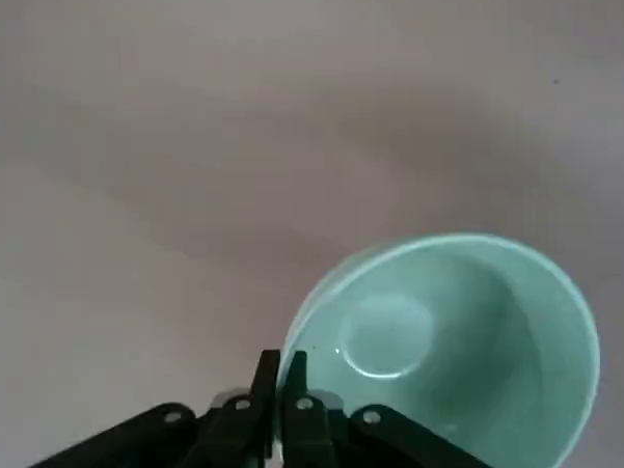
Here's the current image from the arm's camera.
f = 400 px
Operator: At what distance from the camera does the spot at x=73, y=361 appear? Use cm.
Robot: 35.6 centimetres
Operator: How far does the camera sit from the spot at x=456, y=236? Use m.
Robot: 0.134 metres
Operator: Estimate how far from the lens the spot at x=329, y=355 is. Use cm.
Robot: 18.8 centimetres
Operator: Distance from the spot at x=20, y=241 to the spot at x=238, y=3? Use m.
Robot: 0.244 metres
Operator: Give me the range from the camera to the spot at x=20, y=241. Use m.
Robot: 0.310 metres
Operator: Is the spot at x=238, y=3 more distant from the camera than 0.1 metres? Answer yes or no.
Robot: yes
